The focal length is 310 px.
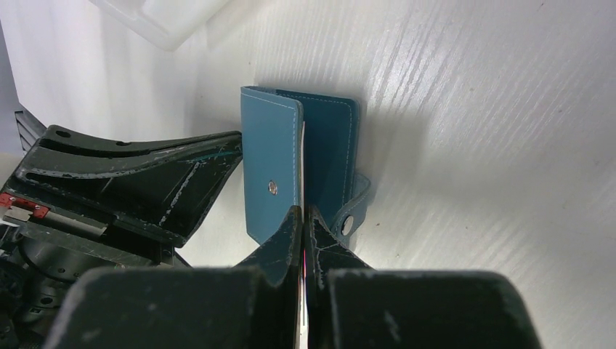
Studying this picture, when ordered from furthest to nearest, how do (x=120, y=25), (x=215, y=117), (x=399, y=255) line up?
(x=120, y=25)
(x=215, y=117)
(x=399, y=255)

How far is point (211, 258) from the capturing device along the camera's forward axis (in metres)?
0.306

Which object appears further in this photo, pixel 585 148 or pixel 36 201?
pixel 36 201

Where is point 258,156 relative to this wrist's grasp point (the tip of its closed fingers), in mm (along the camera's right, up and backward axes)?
(-28, 28, -41)

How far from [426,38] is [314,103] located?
0.064 meters

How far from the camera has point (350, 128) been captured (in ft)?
0.548

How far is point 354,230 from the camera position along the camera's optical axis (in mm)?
188

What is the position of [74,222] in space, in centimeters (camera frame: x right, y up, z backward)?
(-13.0, -2.6, -17.5)

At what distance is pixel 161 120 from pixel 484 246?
0.893 feet

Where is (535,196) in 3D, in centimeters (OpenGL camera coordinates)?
(9.8, -0.9, -13.3)

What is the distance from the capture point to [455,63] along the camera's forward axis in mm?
137

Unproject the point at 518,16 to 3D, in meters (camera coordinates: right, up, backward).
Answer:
(0.082, 0.061, -0.120)

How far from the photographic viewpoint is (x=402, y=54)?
149 millimetres

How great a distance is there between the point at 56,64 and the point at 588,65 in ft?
1.693

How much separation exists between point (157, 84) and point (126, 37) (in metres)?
0.057

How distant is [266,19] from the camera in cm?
18.9

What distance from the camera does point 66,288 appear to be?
0.633 ft

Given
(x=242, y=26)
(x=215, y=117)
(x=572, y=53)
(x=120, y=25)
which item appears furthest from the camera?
(x=120, y=25)

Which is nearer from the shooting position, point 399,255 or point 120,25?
point 399,255

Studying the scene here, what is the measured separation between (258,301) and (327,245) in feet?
0.193

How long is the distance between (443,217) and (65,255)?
0.217 meters

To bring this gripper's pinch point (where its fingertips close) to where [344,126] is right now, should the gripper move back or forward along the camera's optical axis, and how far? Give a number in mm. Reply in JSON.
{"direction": "forward", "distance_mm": 19}

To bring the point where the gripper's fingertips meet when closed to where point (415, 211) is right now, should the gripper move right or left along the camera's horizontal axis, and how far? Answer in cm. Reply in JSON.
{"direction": "right", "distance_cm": 6.0}

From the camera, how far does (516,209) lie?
0.455ft

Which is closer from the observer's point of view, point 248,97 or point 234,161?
point 248,97

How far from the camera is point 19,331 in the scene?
0.621ft

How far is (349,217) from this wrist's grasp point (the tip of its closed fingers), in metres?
0.039
